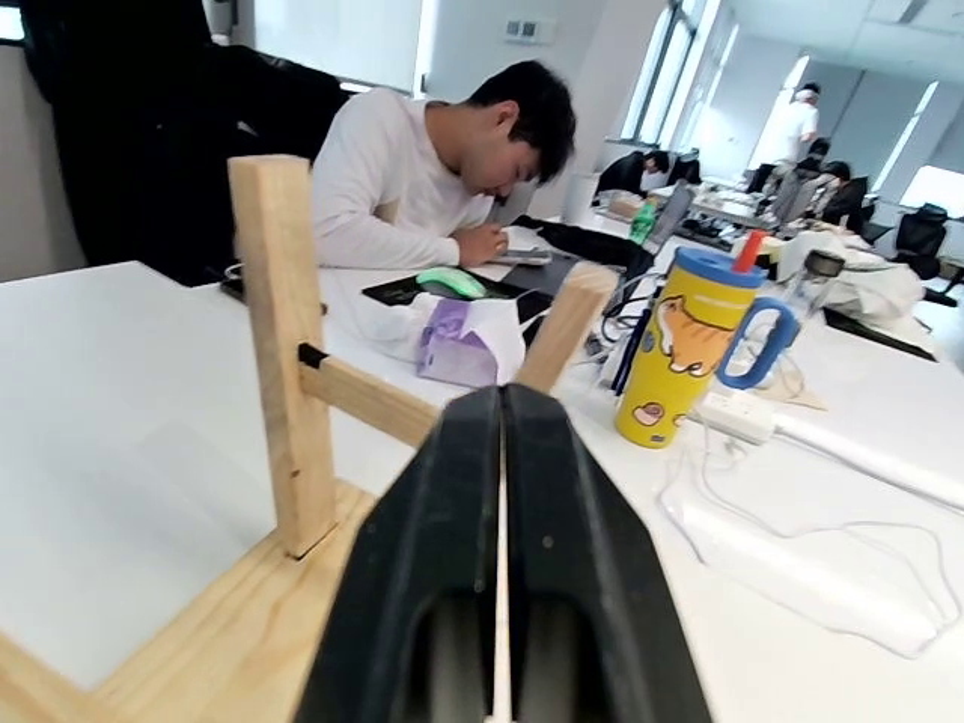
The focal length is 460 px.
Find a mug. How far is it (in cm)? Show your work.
Pixel: (708, 305)
Opposite edges: (643, 333), (760, 381)
Size in the image = √((760 − 643)² + (381 − 333)²) = 126 px
True size ≈ 12.3 cm
Distance = focal length × true size ÷ size in the image = 460 × 12.3 ÷ 126 = 44.9 cm
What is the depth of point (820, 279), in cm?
70.8
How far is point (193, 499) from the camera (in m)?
0.327
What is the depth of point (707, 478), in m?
0.474
